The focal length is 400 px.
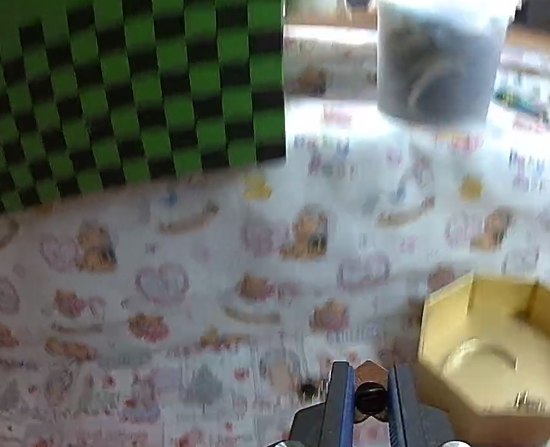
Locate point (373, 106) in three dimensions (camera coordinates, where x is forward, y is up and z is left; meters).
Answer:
(0.261, 0.082, -0.065)

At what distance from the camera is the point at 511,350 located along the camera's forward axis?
23.1 centimetres

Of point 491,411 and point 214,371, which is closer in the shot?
point 491,411

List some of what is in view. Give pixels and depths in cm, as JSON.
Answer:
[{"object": "green checkered box", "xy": [109, 85], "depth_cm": 16.1}, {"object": "gold octagonal box", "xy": [510, 357], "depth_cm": 22.6}, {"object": "printed cloth", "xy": [109, 305], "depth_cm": 25.2}]

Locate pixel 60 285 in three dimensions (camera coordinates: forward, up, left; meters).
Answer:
(0.238, -0.036, 0.147)

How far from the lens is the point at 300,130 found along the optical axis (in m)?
0.22

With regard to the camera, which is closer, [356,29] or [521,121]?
[521,121]

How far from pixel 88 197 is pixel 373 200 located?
167 millimetres

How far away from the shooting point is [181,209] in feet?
0.73

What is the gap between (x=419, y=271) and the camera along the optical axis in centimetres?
26.1

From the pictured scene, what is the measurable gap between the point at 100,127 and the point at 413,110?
0.18m

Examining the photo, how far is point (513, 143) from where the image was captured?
213mm

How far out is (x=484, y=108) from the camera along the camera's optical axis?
228 mm

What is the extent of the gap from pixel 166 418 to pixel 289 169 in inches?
6.76

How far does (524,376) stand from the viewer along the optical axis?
211mm

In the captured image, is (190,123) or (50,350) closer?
(190,123)

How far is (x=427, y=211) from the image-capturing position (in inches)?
9.33

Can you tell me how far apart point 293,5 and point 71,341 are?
0.27 m
